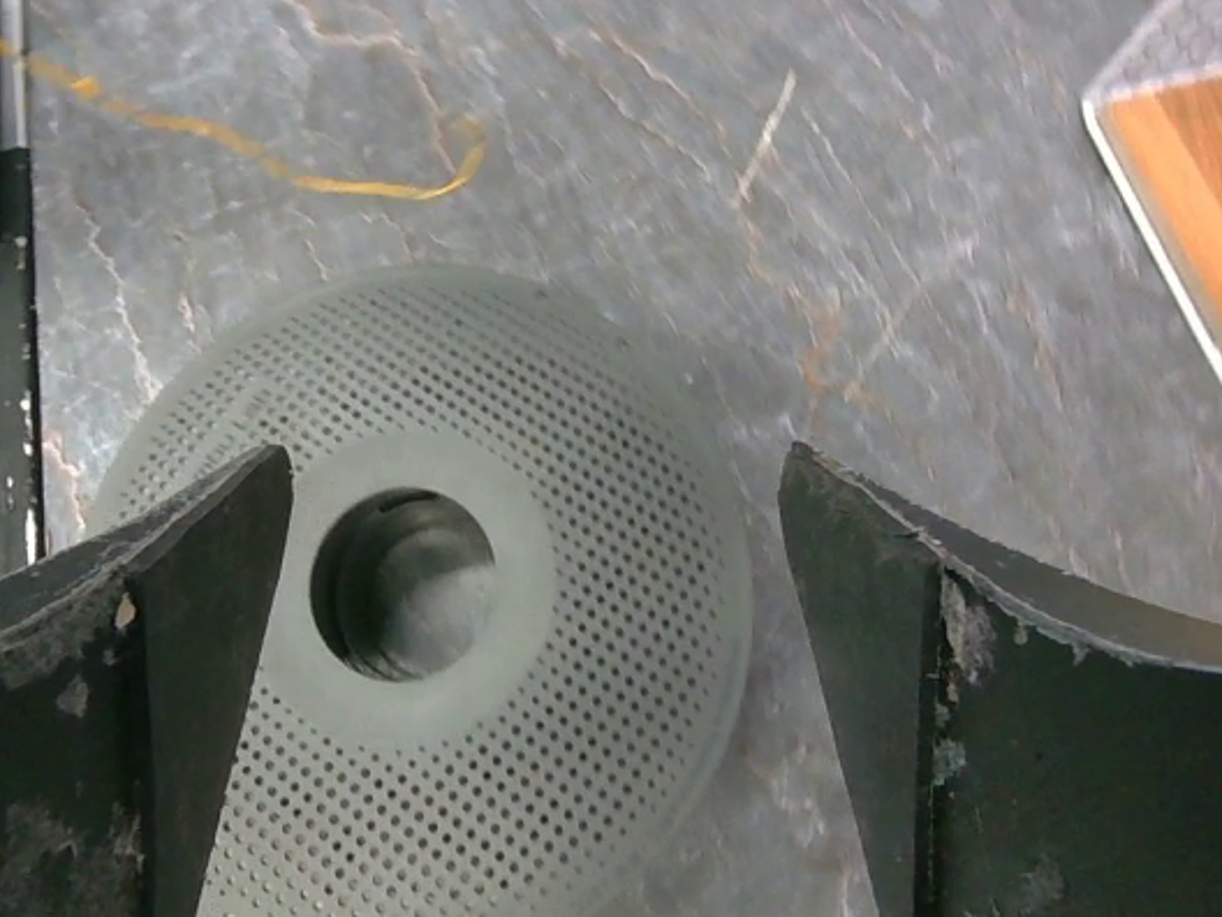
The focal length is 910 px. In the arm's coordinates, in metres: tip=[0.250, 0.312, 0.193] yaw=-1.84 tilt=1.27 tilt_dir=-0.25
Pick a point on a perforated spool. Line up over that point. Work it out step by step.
Perforated spool: pixel (510, 779)
Going straight down, the gripper lands at: (561, 577)
Error right in the image ≈ -0.015 m
Error up in the image ≈ -0.052 m
Image right, in the arm's axes = (cos(yaw), sin(yaw)) = (cos(-1.84), sin(-1.84)) = (-0.266, -0.964)
Image up, in the arm's axes = (-sin(yaw), cos(yaw)) = (0.964, -0.266)
Move = error right × image right + error up × image up = -0.015 × (-0.266, -0.964) + (-0.052) × (0.964, -0.266) = (-0.046, 0.028) m
New position = tip + move = (0.250, 0.312) + (-0.046, 0.028) = (0.204, 0.340) m
Distance to move = √((-0.046)² + 0.028²) = 0.054 m
Lined up already (within 0.02 m)? 0.054 ≥ 0.02, so no
